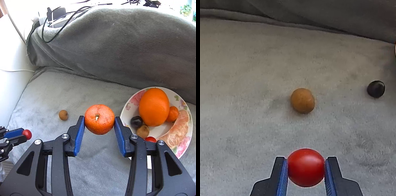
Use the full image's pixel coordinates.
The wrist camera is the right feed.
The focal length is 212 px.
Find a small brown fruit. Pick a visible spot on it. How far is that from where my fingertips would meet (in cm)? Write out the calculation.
Where the fingertips would meet: at (306, 163), depth ≈ 13.1 cm
Small brown fruit: at (301, 100), depth ≈ 22.2 cm
Ahead = object depth - fingertip depth = 22.2 - 13.1 = 9.1 cm
Right of the fingertips ≈ -0.5 cm
Down from the fingertips ≈ -4.2 cm
Distance = √(ahead² + right² + down²) = √(9.1² + (-0.5)² + (-4.2)²) = 10.0 cm
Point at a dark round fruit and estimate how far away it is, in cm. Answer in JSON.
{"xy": [376, 89], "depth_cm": 26.6}
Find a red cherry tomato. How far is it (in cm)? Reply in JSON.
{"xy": [306, 167], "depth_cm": 11.5}
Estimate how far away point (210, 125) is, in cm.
20.2
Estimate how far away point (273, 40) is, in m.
0.281
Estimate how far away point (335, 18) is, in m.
0.301
